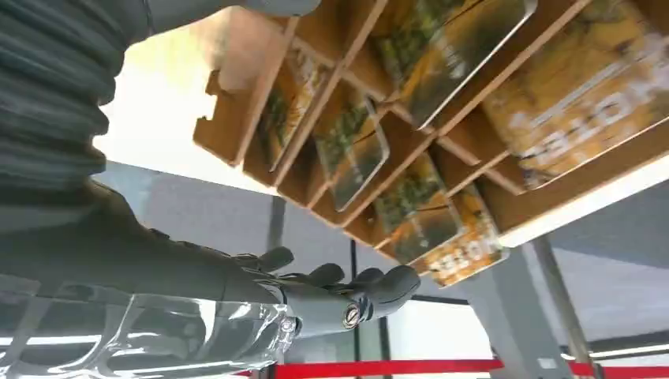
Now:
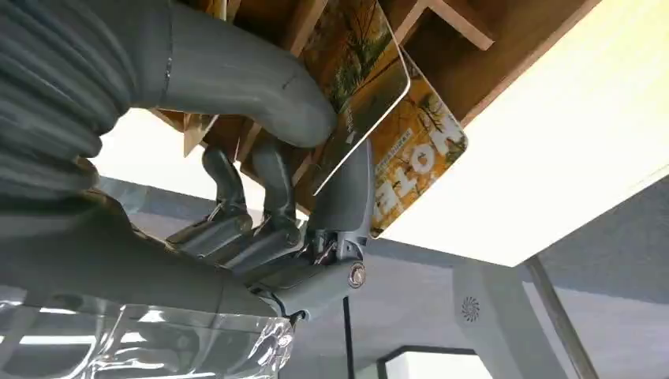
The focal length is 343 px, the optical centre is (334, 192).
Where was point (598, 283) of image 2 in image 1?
[596, 244]
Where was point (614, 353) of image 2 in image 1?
[602, 306]
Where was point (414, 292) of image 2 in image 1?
hidden
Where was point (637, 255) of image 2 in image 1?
[638, 220]
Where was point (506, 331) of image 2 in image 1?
[502, 289]
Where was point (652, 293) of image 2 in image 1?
[647, 255]
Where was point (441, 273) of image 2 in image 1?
hidden
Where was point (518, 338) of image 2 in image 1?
[512, 295]
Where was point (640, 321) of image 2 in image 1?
[631, 280]
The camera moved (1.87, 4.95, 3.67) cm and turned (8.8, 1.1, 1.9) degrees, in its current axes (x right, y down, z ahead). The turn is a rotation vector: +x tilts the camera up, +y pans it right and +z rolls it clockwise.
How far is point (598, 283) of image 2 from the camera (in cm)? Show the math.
Same point in image 1: (596, 244)
Lens distortion: small
With the camera's turn undone = (596, 244) rotated by (-8.8, -1.1, -1.9) degrees = (597, 289)
Disparity in y = 289 - 283 = 6 px, too small to triangulate
Depth: about 224.0 cm
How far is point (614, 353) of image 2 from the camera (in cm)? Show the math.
Same point in image 1: (602, 306)
Lens distortion: small
With the camera's turn undone = (602, 306) rotated by (-8.8, -1.1, -1.9) degrees = (613, 356)
Disparity in y = 356 - 353 = 3 px, too small to triangulate
Depth: about 337.7 cm
